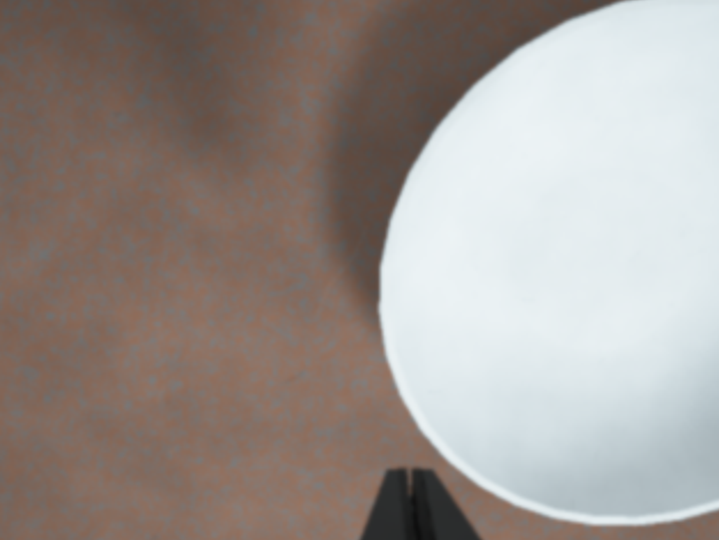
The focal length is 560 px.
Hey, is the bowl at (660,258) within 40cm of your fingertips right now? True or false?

True.

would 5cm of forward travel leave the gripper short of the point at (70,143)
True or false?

True.

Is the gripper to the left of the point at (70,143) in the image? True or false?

False.

